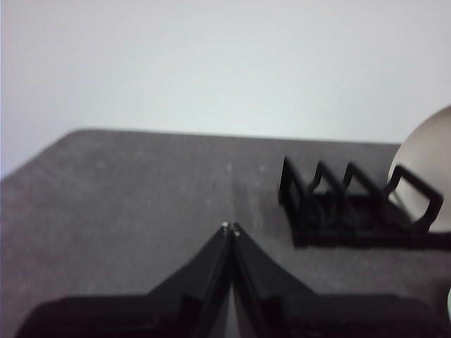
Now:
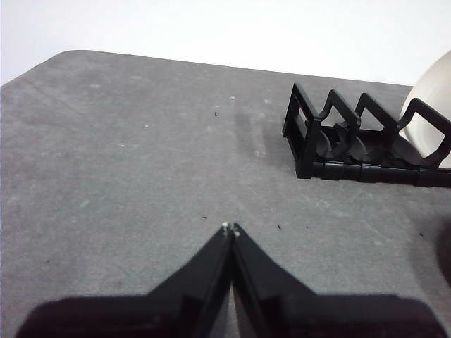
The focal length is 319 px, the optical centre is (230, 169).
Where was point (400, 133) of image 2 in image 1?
[390, 197]
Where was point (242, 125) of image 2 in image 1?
[239, 195]
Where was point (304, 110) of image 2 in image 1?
[295, 182]
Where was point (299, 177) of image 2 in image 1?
[296, 246]
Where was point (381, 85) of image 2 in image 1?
[369, 145]
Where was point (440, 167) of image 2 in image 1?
[429, 231]
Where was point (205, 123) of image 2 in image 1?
[204, 195]
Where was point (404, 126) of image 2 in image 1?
[392, 190]
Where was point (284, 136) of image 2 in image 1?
[280, 203]
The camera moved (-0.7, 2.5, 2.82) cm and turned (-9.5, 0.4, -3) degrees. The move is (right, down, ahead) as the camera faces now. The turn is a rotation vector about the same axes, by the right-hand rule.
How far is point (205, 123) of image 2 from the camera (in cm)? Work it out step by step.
Match in image 1: (204, 195)
Lens distortion: small
Without the rotation = (204, 195) rotated by (9.5, -0.4, 3) degrees = (202, 141)
Disparity in y = 141 - 123 = 18 px
Pixels from centre = 141 - 169 = -28 px
Depth = (focal length * move down - pixels from centre * move ahead) / disparity = (319 * 2.5 - (-28) * 2.82) / 18 = (797.5 - (-78.96)) / 18 = 876.46 / 18 = 48.7 cm
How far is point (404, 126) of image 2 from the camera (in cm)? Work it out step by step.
Match in image 1: (392, 190)
Lens distortion: small
Without the rotation = (392, 190) rotated by (9.5, -0.4, 3) degrees = (389, 145)
Disparity in y = 145 - 126 = 19 px
Pixels from centre = 145 - 169 = -24 px
Depth = (focal length * move down - pixels from centre * move ahead) / disparity = (319 * 2.5 - (-24) * 2.82) / 19 = (797.5 - (-67.68)) / 19 = 865.18 / 19 = 45.5 cm
